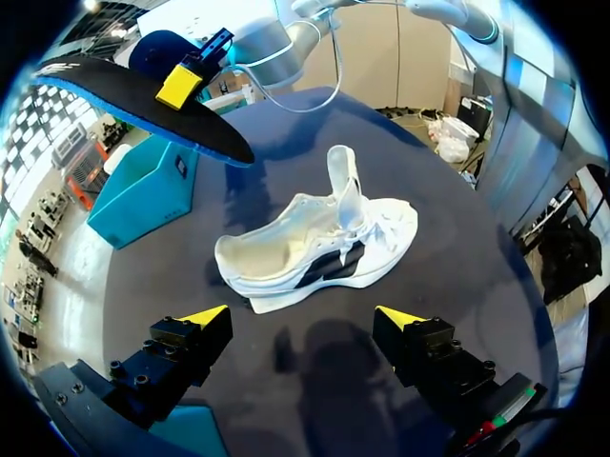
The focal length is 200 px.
Prompt: Point [172, 295] vs point [289, 279], which is nearer the lens?
Response: Point [289, 279].

Prompt: Find the depth of point [241, 226].
Response: About 37.3 centimetres.

Prompt: What's the distance from my viewpoint to point [230, 231]?
Response: Close to 36.9 centimetres.

Prompt: Give the depth of point [296, 331] relative to the camera.
Response: Around 25.2 centimetres.

